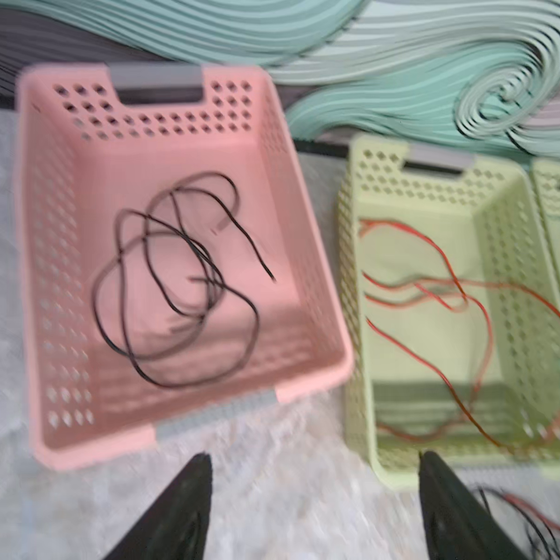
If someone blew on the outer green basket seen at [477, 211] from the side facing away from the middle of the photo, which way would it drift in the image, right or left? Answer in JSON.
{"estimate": "left"}
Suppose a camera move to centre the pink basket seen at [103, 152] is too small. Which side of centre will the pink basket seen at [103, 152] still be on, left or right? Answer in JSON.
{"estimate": "left"}
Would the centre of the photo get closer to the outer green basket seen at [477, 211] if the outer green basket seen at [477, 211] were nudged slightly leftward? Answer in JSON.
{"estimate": "yes"}
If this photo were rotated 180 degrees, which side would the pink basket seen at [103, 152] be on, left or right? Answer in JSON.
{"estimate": "right"}
